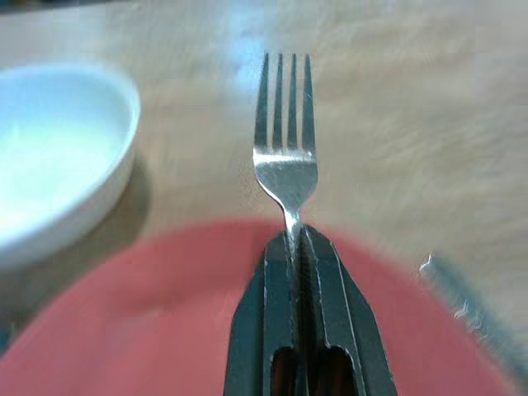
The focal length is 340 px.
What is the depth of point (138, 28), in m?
0.379
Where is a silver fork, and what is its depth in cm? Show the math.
Position in the image: (285, 168)
Endpoints: (253, 159), (316, 159)
Apparent span = 316 - 253 = 63 px
True span ≈ 2.3 cm
Distance from the camera = focal length * true span / apparent span = 340 * 2.3 / 63 = 12.4 cm
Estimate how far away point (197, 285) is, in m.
0.160
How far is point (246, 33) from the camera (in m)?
0.356
